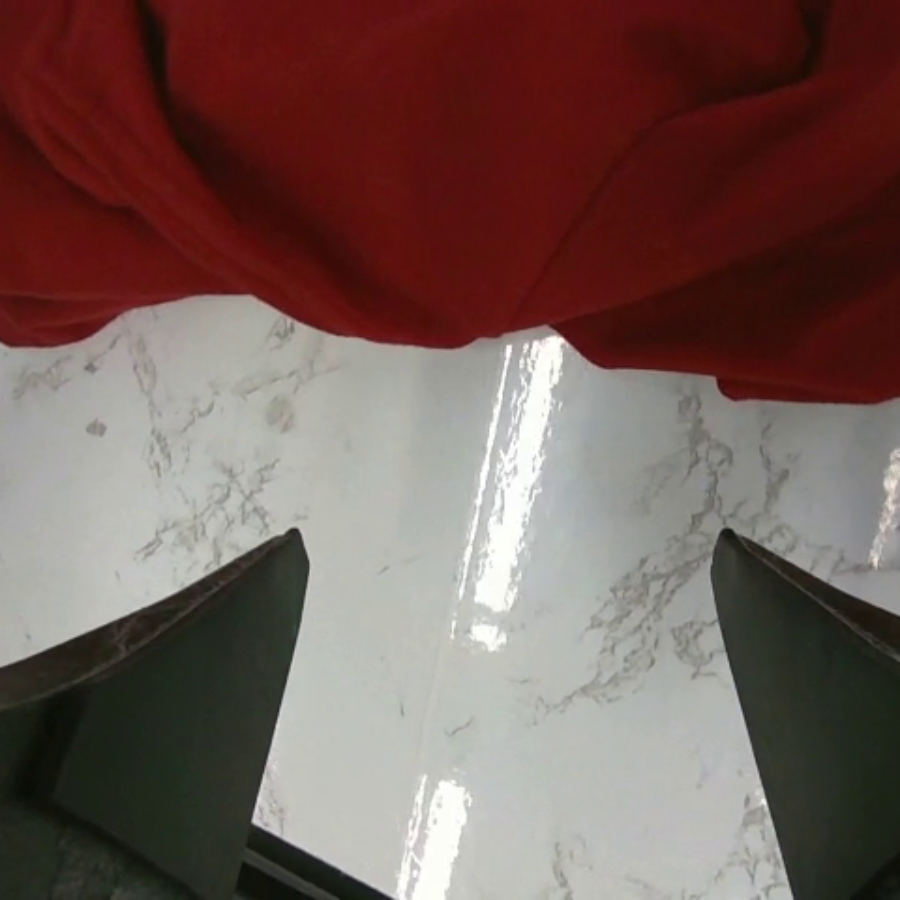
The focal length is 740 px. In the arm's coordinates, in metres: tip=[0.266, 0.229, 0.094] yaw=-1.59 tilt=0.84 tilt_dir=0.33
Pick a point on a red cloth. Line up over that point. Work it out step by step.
Red cloth: at (784, 197)
Where the gripper would land: (605, 496)
Error right in the image ≈ 0.050 m
Error up in the image ≈ 0.079 m
Image right, in the arm's axes = (cos(yaw), sin(yaw)) = (cos(-1.59), sin(-1.59)) = (-0.019, -1.000)
Image up, in the arm's axes = (-sin(yaw), cos(yaw)) = (1.000, -0.019)
Move = error right · image right + error up · image up = 0.050 · (-0.019, -1.000) + 0.079 · (1.000, -0.019) = (0.078, -0.052) m
Goal = tip + move = (0.266, 0.229) + (0.078, -0.052) = (0.344, 0.177) m
Distance to move = √(0.078² + (-0.052)²) = 0.094 m
Lined up already (within 0.02 m)? 0.094 ≥ 0.02, so no
